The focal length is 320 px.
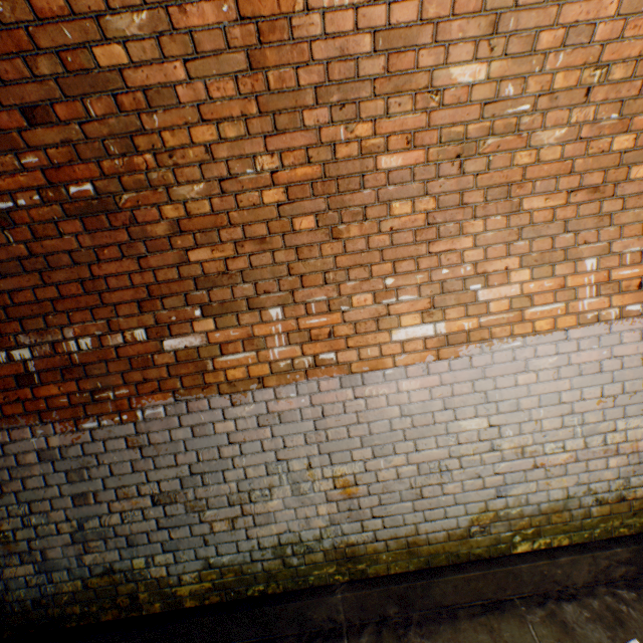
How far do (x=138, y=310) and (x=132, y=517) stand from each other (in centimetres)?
152

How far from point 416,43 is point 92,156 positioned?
5.96 ft

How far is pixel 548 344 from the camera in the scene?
2.29 m

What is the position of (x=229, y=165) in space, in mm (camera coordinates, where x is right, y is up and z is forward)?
(-534, 907, 1866)

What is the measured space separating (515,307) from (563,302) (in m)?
0.34

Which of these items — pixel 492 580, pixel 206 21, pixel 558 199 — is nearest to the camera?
pixel 206 21

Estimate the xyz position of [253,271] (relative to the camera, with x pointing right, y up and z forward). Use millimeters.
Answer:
(-448, 328, 2123)

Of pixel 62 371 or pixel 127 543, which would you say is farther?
pixel 127 543

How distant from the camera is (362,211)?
204 centimetres

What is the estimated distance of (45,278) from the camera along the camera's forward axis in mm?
2062

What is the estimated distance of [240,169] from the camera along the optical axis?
1.88m

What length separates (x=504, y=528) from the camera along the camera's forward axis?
2420 millimetres

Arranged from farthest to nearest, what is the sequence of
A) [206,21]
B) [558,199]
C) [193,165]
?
[558,199], [193,165], [206,21]

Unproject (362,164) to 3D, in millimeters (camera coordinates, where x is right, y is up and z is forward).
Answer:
(244, 941, 1925)

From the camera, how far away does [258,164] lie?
188 cm

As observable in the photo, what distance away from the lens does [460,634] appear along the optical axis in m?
2.19

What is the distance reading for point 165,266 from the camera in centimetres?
208

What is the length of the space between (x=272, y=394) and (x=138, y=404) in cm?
94

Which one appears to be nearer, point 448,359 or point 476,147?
point 476,147

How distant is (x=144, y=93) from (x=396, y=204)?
1.49 meters

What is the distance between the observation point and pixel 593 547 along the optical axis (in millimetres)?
2385

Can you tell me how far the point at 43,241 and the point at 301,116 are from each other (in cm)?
174
